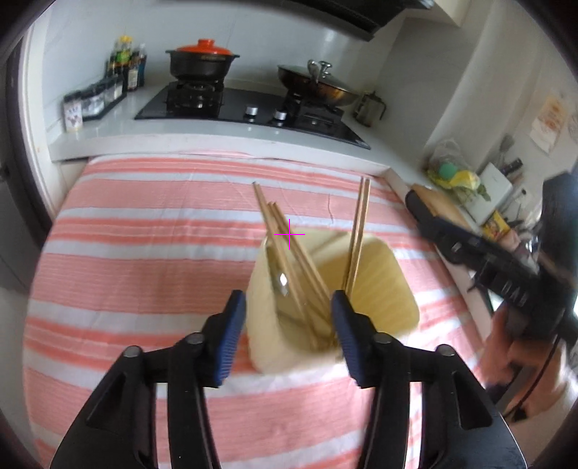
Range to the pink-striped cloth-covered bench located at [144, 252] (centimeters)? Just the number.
27.8

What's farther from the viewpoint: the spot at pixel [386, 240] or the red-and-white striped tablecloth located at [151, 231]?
spot at pixel [386, 240]

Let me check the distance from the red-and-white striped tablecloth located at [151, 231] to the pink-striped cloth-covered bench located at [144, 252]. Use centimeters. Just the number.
4.3

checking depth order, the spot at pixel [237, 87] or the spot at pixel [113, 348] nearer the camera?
spot at pixel [113, 348]

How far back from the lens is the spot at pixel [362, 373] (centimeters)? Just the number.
6.7

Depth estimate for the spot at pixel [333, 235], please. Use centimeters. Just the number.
24.4

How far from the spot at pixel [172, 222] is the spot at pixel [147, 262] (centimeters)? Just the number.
8.5

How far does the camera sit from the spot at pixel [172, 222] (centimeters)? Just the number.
33.0

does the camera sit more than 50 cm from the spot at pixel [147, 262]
no

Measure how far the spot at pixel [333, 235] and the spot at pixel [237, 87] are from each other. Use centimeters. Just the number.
93.2

